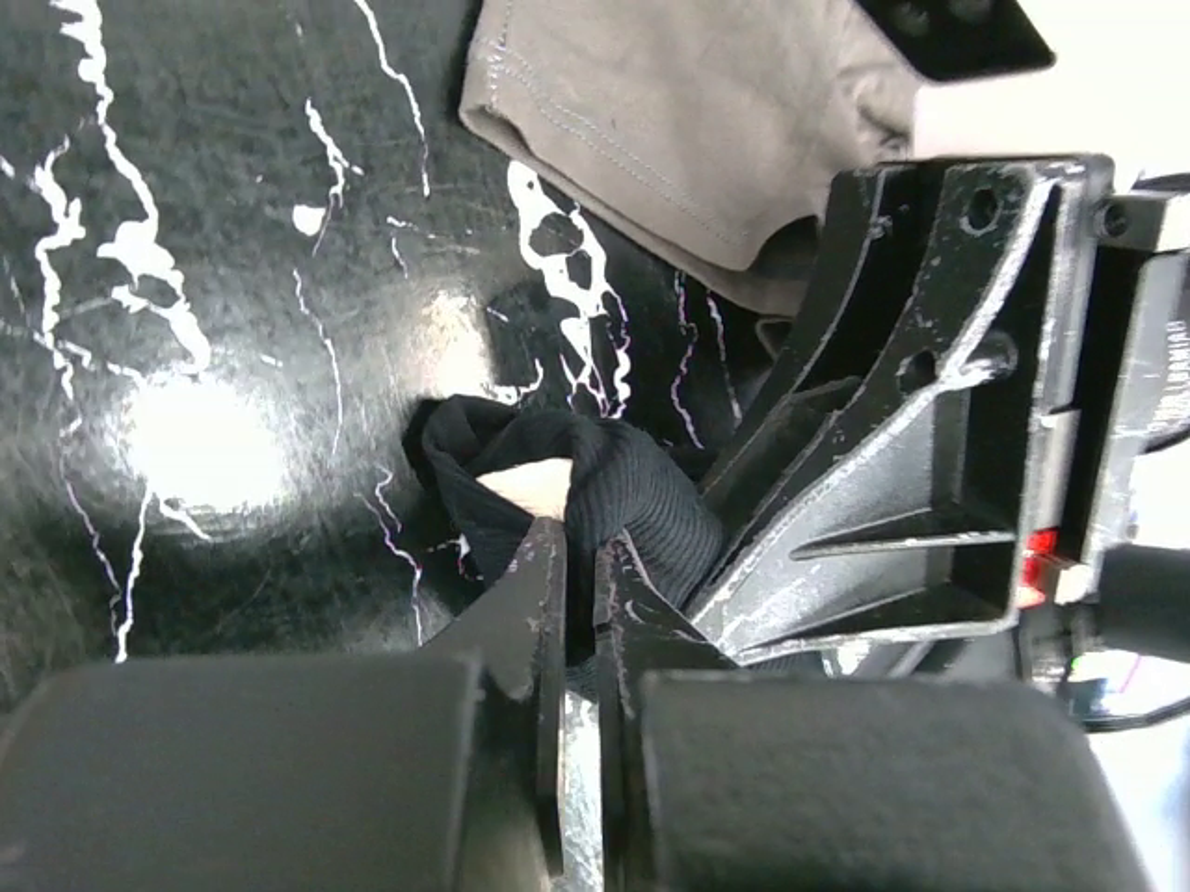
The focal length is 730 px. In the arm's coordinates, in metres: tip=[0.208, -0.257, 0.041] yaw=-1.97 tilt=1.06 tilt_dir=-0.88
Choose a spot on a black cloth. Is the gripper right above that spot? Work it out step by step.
Black cloth: pixel (625, 484)
Where the gripper would land: (501, 533)
Error right in the image ~ -0.001 m
Error up in the image ~ 0.013 m
Image right, in the arm's axes = (cos(yaw), sin(yaw)) = (cos(-1.97), sin(-1.97)) = (-0.389, -0.921)
Image up, in the arm's axes = (-sin(yaw), cos(yaw)) = (0.921, -0.389)
Move = error right * image right + error up * image up = -0.001 * (-0.389, -0.921) + 0.013 * (0.921, -0.389) = (0.012, -0.004) m
Target = tip + move = (0.208, -0.257) + (0.012, -0.004) = (0.220, -0.261) m
Length of the move = sqrt(0.012**2 + (-0.004)**2) = 0.013 m
Lined up (within 0.02 m)? 0.013 < 0.02, so yes
